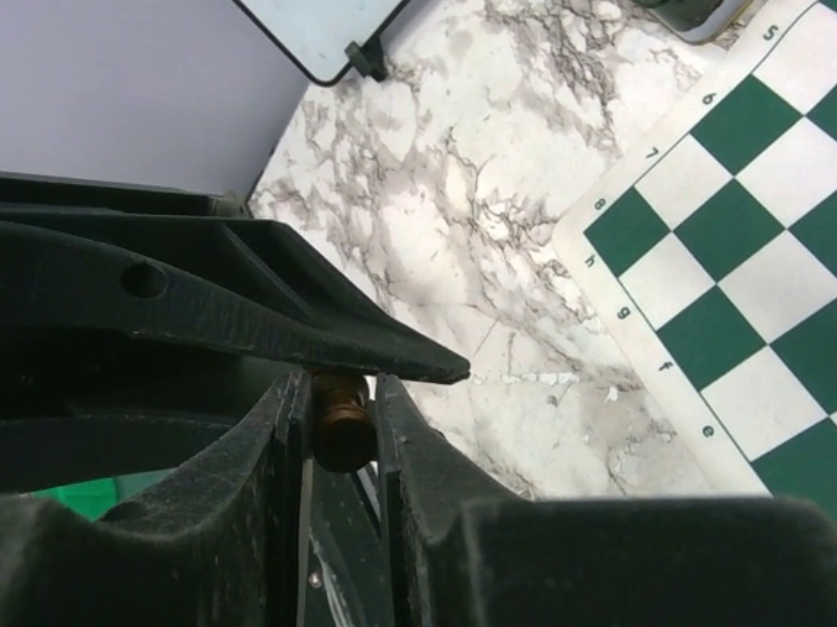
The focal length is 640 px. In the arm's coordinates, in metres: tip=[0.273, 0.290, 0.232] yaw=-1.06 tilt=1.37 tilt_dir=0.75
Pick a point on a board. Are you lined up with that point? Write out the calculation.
Board: pixel (770, 246)
Where the gripper would land if lowered straight down: (736, 464)
Gap right in the image ≈ 0.037 m
Gap up in the image ≈ 0.092 m
Image right, in the arm's axes = (cos(yaw), sin(yaw)) = (cos(-1.06), sin(-1.06)) = (0.489, -0.872)
Image up, in the arm's axes = (-sin(yaw), cos(yaw)) = (0.872, 0.489)
Move = gap right · image right + gap up · image up = 0.037 · (0.489, -0.872) + 0.092 · (0.872, 0.489) = (0.098, 0.013) m
Target = tip + move = (0.273, 0.290) + (0.098, 0.013) = (0.371, 0.303) m
Length of the move = √(0.098² + 0.013²) = 0.099 m
Lined up (within 0.02 m)? 0.099 ≥ 0.02, so no
